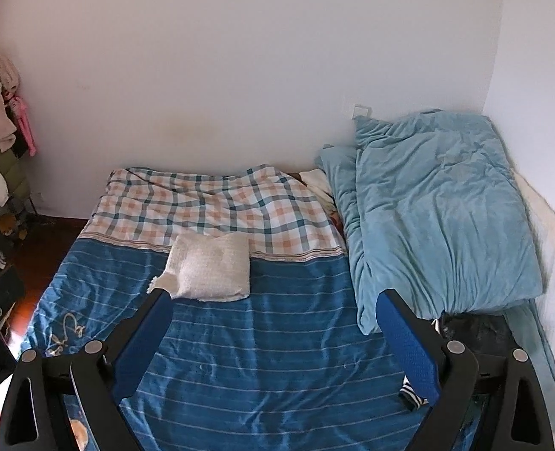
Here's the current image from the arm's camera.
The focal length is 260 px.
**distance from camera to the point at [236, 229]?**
1.10 m.

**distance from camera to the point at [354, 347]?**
0.77 m.

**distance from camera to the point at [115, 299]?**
0.80 m.

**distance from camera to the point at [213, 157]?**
1.30 m.

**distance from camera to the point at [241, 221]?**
1.13 m.

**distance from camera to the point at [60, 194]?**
1.43 m.

